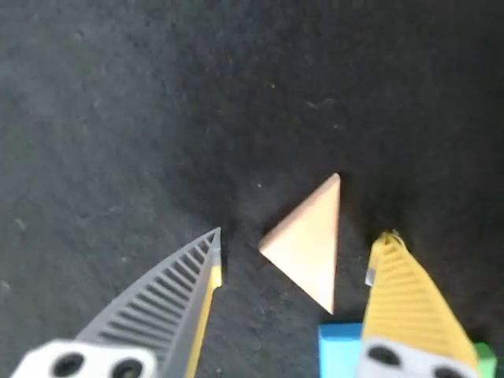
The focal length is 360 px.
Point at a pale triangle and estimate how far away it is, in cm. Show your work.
Pixel: (306, 244)
Endpoints: (261, 239), (336, 243)
Size in the image = √((336 − 261)² + (243 − 239)²) = 75 px
True size ≈ 2.6 cm
Distance = focal length × true size ÷ size in the image = 360 × 2.6 ÷ 75 = 12.5 cm
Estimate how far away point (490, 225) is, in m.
0.119
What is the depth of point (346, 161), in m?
0.117
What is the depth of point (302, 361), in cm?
14.6
